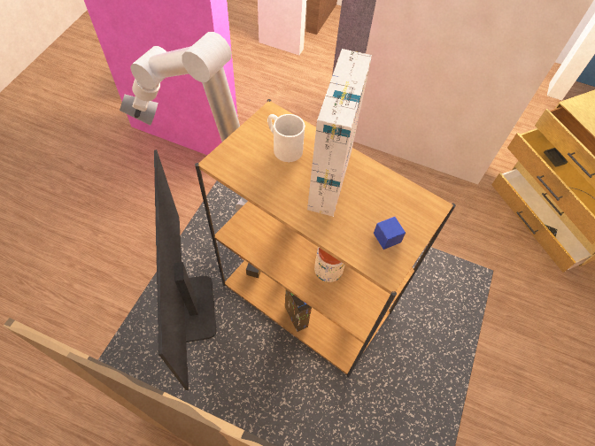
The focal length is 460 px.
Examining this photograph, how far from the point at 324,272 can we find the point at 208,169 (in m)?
0.395

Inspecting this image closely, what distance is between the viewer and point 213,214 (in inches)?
67.23

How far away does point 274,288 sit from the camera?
154.8 cm

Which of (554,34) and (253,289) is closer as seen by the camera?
(253,289)

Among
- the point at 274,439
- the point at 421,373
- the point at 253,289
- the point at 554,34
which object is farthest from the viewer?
the point at 554,34

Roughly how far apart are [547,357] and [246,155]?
1.984m

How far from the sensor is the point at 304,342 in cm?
145.7

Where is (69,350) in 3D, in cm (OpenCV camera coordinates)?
(-47.5, 26.7, 96.2)

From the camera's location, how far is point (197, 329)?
1466 millimetres

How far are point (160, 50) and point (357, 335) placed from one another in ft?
3.131

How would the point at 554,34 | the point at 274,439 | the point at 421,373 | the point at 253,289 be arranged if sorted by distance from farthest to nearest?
the point at 554,34, the point at 253,289, the point at 421,373, the point at 274,439

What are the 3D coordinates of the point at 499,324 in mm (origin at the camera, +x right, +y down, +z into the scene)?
(1027, 515, 2331)

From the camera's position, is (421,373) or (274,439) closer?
(274,439)

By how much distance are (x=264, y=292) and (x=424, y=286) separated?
1.814 feet

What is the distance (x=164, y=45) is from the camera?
2213mm

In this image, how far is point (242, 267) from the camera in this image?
1.583 meters

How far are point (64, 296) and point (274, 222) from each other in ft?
5.029

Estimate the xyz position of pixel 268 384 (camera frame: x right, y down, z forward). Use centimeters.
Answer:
(-8.7, 49.0, 139.6)

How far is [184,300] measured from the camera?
1.379 metres

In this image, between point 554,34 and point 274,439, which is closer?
point 274,439

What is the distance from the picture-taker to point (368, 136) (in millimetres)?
2844

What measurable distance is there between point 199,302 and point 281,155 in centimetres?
70.6

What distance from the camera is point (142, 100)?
1.417m
